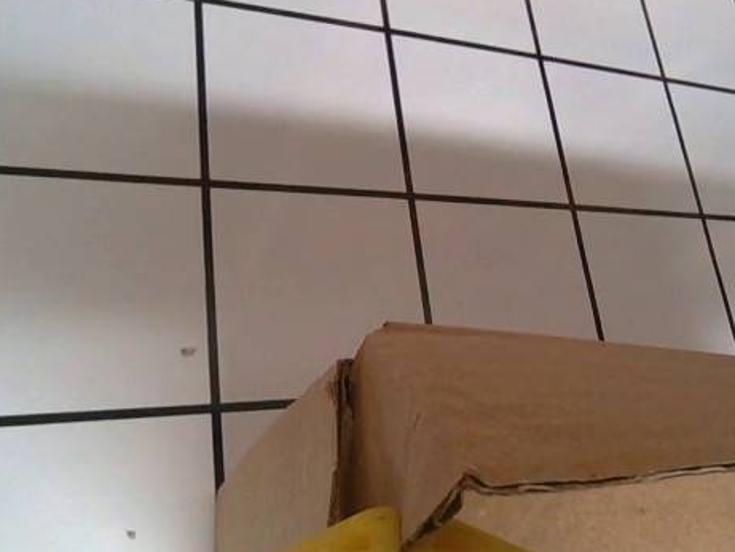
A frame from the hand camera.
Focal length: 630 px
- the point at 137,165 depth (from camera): 0.277 m
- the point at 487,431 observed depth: 0.084 m
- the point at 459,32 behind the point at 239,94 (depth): 0.064 m
